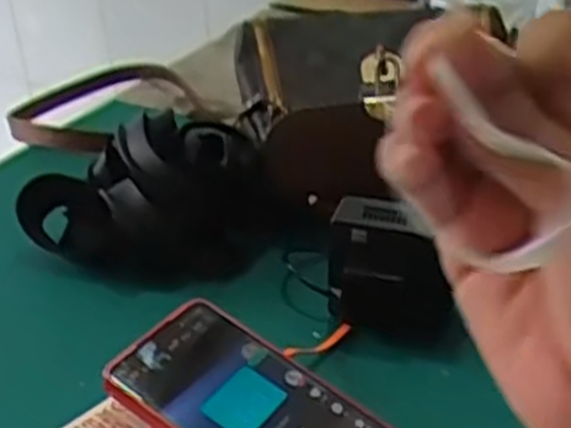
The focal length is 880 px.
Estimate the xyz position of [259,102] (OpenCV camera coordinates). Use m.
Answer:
(-0.020, -0.086, 0.682)

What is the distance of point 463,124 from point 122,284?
1.431ft

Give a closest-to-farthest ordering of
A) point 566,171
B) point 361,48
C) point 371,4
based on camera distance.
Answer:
point 566,171 < point 361,48 < point 371,4

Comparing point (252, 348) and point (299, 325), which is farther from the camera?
point (299, 325)

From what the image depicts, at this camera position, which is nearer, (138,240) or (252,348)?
(252,348)

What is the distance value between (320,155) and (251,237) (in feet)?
0.25

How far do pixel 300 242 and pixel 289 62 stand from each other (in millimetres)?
163

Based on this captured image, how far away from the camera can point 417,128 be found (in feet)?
0.71

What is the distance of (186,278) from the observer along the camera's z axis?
0.59m

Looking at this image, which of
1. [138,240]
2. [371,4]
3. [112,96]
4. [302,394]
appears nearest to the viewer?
[302,394]

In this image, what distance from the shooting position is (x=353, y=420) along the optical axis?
1.462ft

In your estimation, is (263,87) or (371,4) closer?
(263,87)

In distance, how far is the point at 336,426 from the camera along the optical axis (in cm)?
44.4

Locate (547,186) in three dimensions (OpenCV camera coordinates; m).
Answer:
(0.062, -0.007, 0.207)

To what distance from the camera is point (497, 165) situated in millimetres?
213

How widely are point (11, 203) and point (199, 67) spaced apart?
36.2 centimetres

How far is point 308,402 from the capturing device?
1.478 feet

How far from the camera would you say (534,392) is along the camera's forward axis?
0.726 ft

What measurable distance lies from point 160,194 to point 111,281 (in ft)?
0.23

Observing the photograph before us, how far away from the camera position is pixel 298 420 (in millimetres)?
442

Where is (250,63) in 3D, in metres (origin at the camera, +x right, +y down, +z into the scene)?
(-0.029, -0.126, 0.741)

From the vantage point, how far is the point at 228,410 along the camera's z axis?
1.422ft

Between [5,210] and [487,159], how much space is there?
20.32 inches
